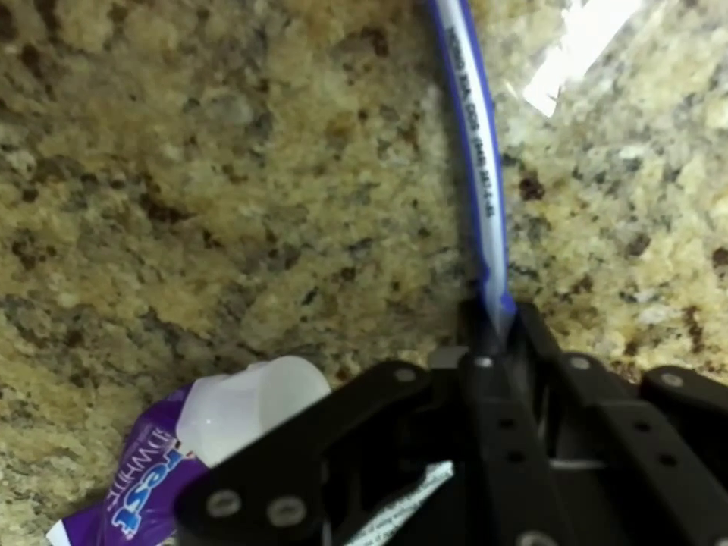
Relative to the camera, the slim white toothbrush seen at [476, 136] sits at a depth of 5.1 in.
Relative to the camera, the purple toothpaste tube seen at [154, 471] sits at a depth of 6.3 in.
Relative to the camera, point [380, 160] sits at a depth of 5.7 in.
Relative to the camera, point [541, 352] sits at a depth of 5.3 in.
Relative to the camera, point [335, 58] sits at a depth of 5.2 in.
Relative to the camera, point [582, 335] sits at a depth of 6.6 in.
